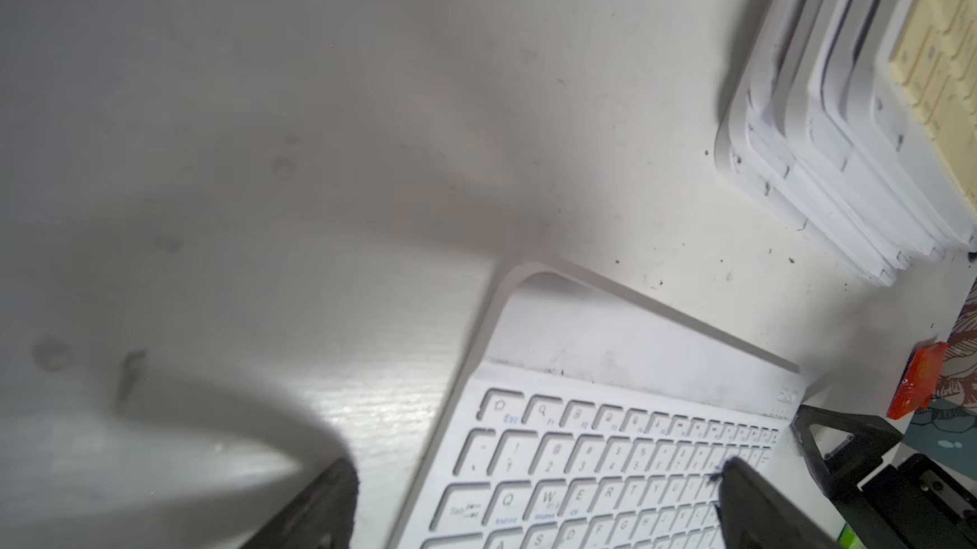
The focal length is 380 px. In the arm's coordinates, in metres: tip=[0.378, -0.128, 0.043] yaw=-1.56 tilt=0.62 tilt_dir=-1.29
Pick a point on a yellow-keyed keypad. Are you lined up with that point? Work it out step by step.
Yellow-keyed keypad: at (976, 62)
Where the gripper would land, going straight down: (490, 418)
Offset right in the image ≈ 0.182 m
Offset up in the image ≈ 0.101 m
Image right, in the arm's axes = (cos(yaw), sin(yaw)) = (cos(-1.56), sin(-1.56)) = (0.011, -1.000)
Image up, in the arm's axes = (-sin(yaw), cos(yaw)) = (1.000, 0.011)
Move = offset right * image right + offset up * image up = 0.182 * (0.011, -1.000) + 0.101 * (1.000, 0.011) = (0.103, -0.181) m
Goal = tip + move = (0.378, -0.128) + (0.103, -0.181) = (0.481, -0.309) m
Distance to move = sqrt(0.103^2 + (-0.181)^2) = 0.208 m
Lined up (within 0.02 m)? 0.208 >= 0.02, so no
